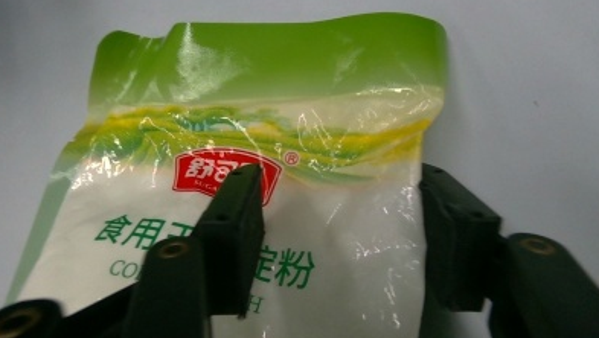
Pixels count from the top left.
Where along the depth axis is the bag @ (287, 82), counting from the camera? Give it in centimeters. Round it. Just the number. 10
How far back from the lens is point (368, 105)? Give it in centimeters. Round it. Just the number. 9
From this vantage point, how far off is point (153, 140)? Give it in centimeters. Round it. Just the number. 11
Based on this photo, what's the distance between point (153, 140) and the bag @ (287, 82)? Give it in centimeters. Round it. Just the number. 5
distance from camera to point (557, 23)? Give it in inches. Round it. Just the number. 4
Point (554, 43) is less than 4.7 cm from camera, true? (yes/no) no
